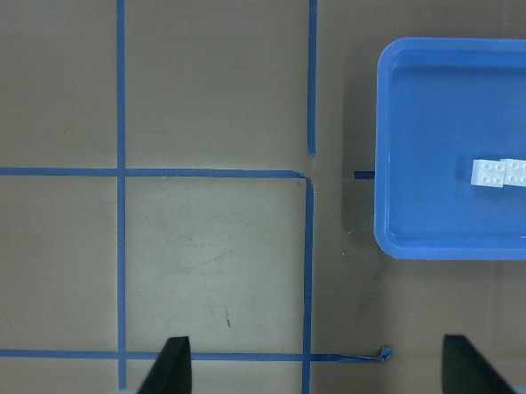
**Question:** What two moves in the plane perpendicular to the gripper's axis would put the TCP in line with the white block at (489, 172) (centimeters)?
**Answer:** 23.3 centimeters to the right, then 4.2 centimeters up.

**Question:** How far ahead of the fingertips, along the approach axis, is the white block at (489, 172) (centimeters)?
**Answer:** Approximately 35.3 centimeters.

